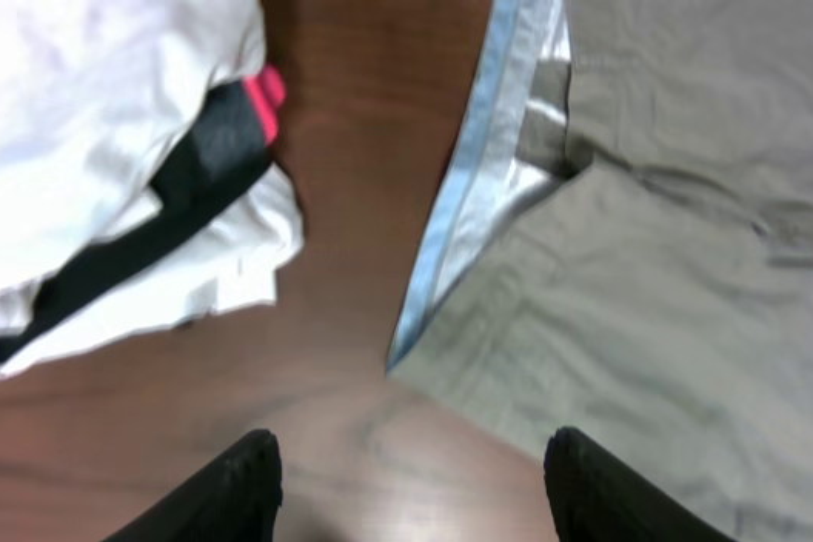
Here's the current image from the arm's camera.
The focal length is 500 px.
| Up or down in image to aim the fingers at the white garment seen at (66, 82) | up |
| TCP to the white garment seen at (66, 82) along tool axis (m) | 0.155 |
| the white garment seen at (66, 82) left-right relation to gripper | left |
